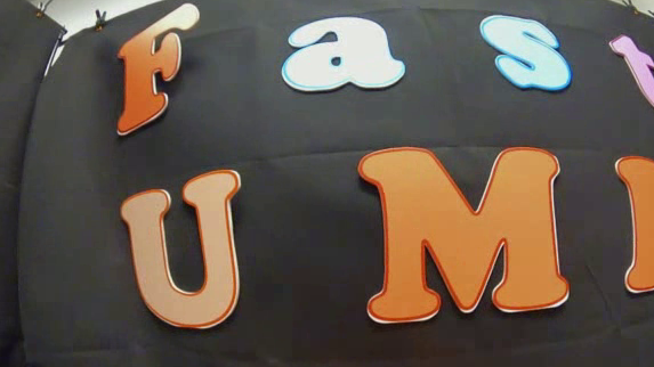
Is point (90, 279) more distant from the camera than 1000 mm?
nope
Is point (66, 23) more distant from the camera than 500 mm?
yep
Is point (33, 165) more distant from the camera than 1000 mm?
nope
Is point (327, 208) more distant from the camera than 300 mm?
yep
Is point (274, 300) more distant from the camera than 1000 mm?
nope
